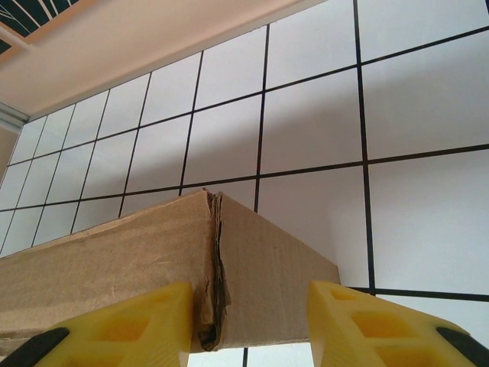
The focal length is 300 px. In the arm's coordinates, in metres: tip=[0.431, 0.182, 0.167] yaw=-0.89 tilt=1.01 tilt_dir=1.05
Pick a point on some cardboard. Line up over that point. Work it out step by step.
Cardboard: at (248, 271)
Going straight down, the gripper lands at: (358, 315)
Error right in the image ≈ -0.008 m
Error up in the image ≈ 0.011 m
Image right, in the arm's axes = (cos(yaw), sin(yaw)) = (cos(-0.89), sin(-0.89)) = (0.629, -0.777)
Image up, in the arm's axes = (-sin(yaw), cos(yaw)) = (0.777, 0.629)
Move = error right * image right + error up * image up = -0.008 * (0.629, -0.777) + 0.011 * (0.777, 0.629) = (0.004, 0.013) m
New position = tip + move = (0.431, 0.182) + (0.004, 0.013) = (0.435, 0.195) m
Length of the move = sqrt(0.004^2 + 0.013^2) = 0.014 m
Lined up before the move (within 0.02 m)? 0.014 < 0.02, so yes
